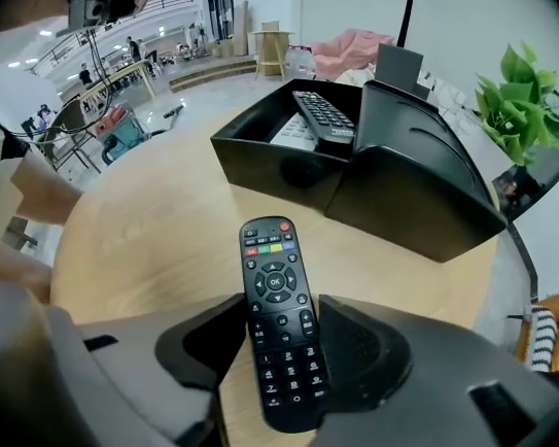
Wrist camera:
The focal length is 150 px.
How far does the container at (x=276, y=172) lie from the point of view of this shot? A rough figure will do. Don't use digits. Answer: thirteen centimetres
